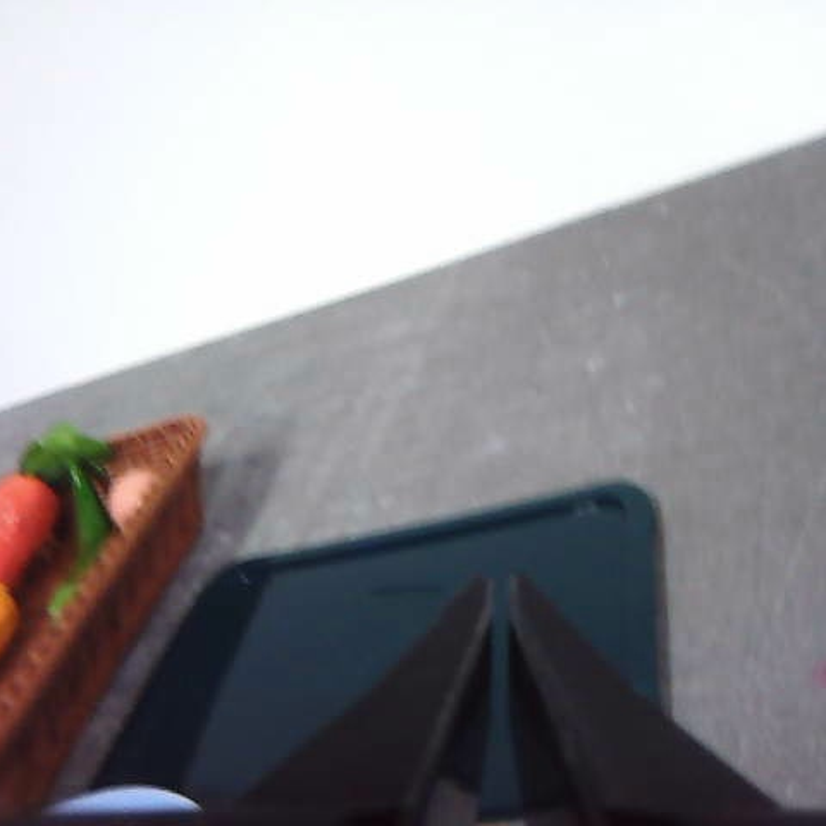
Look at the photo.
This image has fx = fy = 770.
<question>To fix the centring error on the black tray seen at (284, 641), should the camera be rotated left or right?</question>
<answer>left</answer>
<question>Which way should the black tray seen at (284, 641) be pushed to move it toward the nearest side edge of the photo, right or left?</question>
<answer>left</answer>
